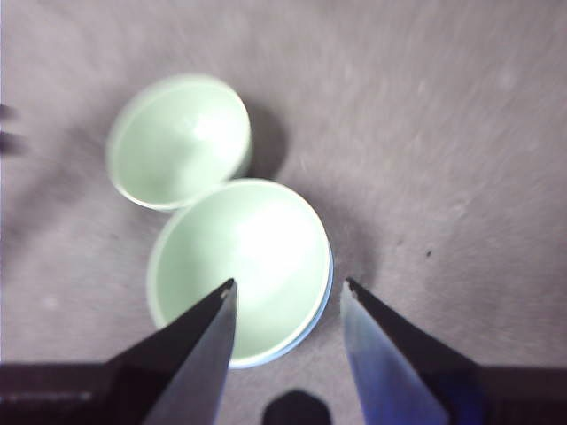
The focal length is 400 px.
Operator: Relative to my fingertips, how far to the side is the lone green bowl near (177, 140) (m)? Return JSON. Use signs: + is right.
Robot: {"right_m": -0.115}
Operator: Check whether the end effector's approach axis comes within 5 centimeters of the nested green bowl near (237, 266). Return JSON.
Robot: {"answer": false}
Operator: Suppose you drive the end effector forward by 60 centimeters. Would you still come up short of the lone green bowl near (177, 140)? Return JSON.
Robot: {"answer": false}
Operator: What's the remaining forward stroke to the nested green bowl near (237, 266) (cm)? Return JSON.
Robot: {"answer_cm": 19.4}
